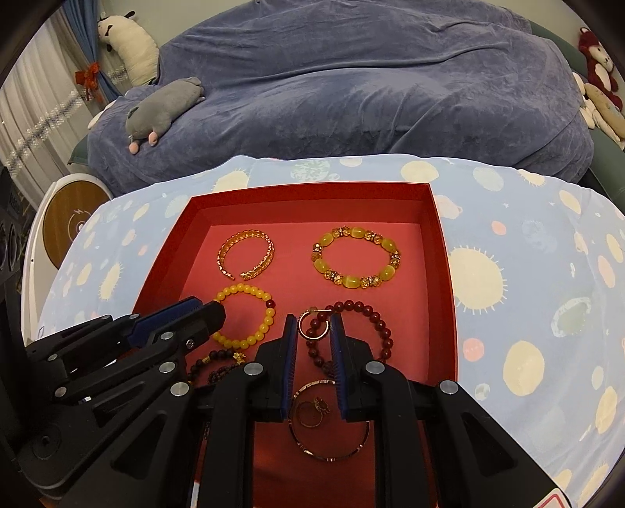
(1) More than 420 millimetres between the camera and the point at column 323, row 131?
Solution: Yes
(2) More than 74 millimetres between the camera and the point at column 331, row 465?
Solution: Yes
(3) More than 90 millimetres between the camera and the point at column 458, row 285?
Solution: Yes
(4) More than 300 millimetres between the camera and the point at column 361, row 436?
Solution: No
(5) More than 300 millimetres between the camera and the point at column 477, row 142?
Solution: Yes
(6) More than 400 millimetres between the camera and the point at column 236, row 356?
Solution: No
